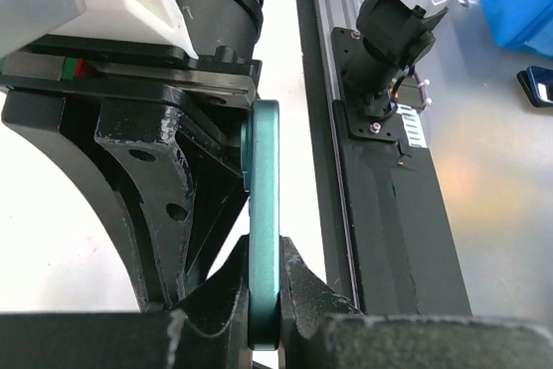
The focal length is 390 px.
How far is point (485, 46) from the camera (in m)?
0.688
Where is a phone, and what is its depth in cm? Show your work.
Pixel: (265, 184)
Endpoints: (263, 100), (263, 349)
Size in pixels = 349 − 100 = 249 px
Real size ≈ 6.8 cm
Depth = focal length × real size / size in pixels = 390 × 6.8 / 249 = 10.7 cm
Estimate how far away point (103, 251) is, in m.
0.350
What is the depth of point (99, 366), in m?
0.031
